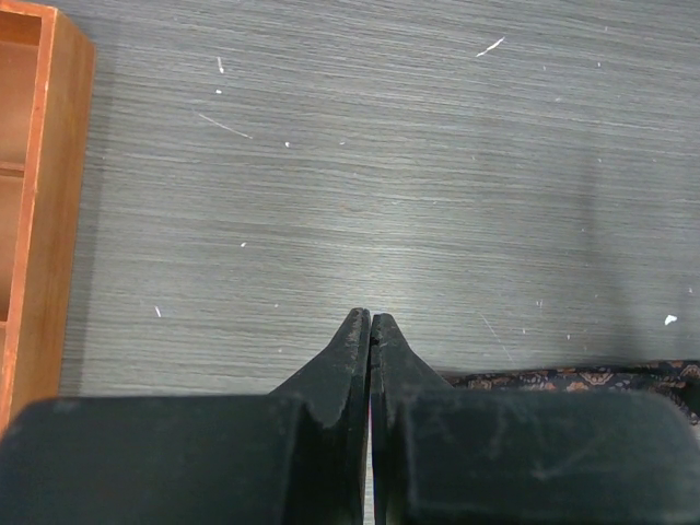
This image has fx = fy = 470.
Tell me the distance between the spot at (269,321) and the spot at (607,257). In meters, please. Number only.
0.247
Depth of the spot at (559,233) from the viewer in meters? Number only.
0.333
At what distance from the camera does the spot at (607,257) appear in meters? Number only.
0.336
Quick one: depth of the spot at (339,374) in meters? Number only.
0.092
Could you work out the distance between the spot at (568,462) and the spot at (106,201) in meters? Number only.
0.331
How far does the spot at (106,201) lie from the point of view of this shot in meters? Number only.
0.309
